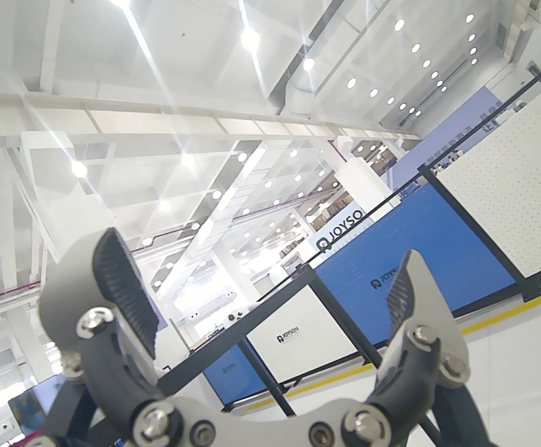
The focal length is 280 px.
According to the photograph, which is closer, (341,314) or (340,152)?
(341,314)

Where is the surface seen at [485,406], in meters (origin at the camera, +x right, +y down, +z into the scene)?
(1.057, 0.893, 1.297)

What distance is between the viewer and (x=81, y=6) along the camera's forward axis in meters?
4.45

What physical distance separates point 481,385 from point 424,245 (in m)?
1.08

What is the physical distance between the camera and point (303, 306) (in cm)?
300.1

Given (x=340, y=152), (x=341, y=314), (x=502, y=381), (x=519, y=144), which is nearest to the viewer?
(x=341, y=314)

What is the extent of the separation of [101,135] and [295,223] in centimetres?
875.4

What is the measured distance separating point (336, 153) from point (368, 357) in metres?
11.83

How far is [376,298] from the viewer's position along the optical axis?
8.451 feet

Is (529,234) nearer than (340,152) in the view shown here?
Yes

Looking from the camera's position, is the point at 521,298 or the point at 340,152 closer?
the point at 521,298

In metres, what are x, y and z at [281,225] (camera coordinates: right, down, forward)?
(0.508, 0.097, 12.820)

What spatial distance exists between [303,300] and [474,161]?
1.93 metres

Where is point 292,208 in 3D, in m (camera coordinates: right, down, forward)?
(0.978, -0.669, 12.794)

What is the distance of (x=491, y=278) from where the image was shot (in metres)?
2.05

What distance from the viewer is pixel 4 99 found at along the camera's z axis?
474.4cm

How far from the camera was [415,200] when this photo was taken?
226.3 cm

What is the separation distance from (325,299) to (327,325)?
244.9 cm

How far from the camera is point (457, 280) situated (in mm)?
2185

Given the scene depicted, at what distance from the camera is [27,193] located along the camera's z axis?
5143 mm

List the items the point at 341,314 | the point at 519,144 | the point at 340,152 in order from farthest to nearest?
the point at 340,152 → the point at 519,144 → the point at 341,314

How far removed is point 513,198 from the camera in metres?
1.89

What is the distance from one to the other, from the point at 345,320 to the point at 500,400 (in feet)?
4.26
